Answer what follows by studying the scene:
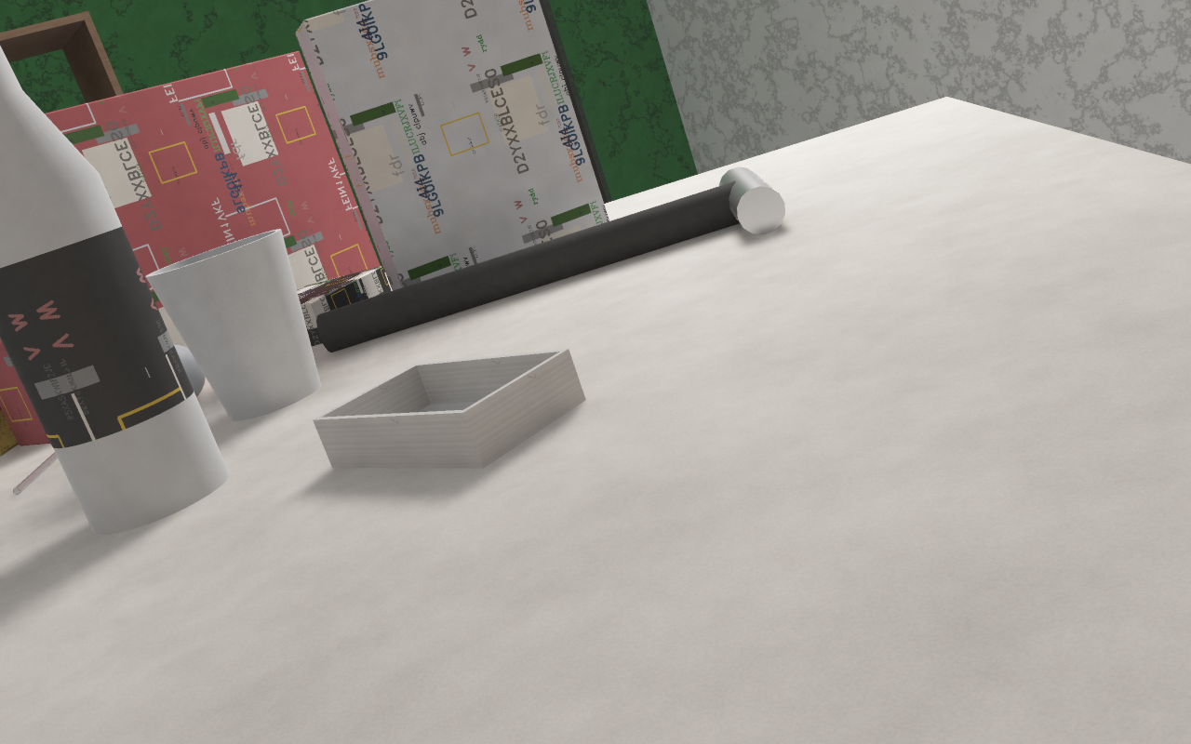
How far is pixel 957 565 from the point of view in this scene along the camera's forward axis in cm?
23.5

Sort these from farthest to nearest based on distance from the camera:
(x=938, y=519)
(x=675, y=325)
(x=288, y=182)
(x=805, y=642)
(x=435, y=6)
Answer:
1. (x=288, y=182)
2. (x=435, y=6)
3. (x=675, y=325)
4. (x=938, y=519)
5. (x=805, y=642)

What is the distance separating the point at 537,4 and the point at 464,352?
11.47 inches

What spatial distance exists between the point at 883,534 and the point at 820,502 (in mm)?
28

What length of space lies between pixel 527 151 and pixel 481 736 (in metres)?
0.58

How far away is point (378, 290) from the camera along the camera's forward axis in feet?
2.66

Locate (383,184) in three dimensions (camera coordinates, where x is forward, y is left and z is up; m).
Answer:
(0.743, 0.138, 0.122)

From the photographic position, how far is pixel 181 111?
0.80 m

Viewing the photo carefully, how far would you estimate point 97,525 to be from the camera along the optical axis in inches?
18.63

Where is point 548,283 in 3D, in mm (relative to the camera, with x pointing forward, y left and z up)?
(693, 29, 54)

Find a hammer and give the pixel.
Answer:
(558, 259)

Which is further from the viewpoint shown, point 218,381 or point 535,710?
point 218,381

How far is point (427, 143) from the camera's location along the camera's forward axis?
749mm

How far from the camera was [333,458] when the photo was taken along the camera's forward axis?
17.95 inches

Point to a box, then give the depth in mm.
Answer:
(452, 129), 753 mm

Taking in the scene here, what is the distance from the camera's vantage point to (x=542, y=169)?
2.551 feet

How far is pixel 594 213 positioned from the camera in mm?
795

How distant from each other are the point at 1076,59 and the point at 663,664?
3229 millimetres

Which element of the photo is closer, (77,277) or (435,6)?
(77,277)
